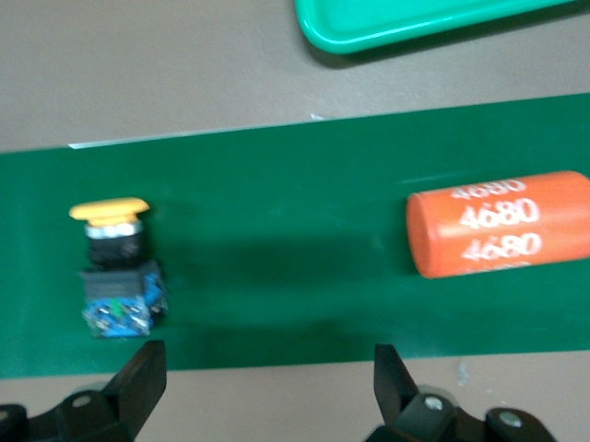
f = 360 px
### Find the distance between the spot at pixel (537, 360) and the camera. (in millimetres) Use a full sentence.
From where the picture was taken, the spot at pixel (537, 360) is about 285 millimetres away.

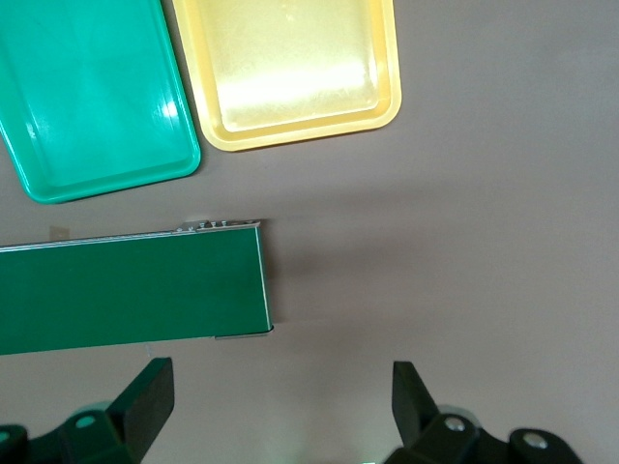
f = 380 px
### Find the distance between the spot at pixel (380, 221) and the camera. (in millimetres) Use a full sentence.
From where the picture was taken, the spot at pixel (380, 221) is about 553 millimetres away.

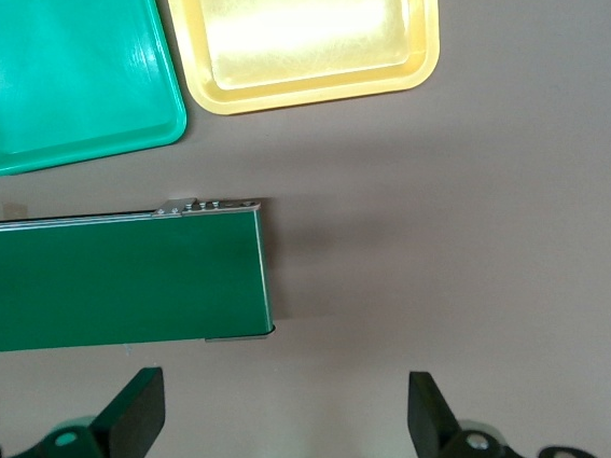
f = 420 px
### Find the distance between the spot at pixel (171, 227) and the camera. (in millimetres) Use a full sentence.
From where the picture was taken, the spot at pixel (171, 227) is about 446 millimetres away.

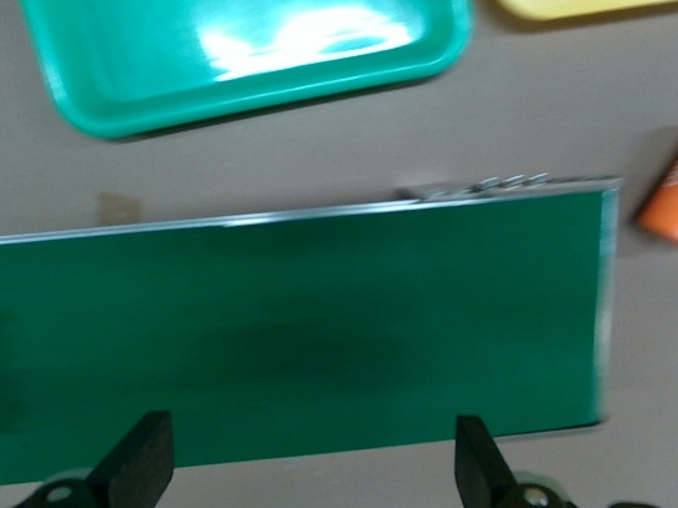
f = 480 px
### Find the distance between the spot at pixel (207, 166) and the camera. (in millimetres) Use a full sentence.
From where the picture was taken, the spot at pixel (207, 166) is about 323 millimetres away.

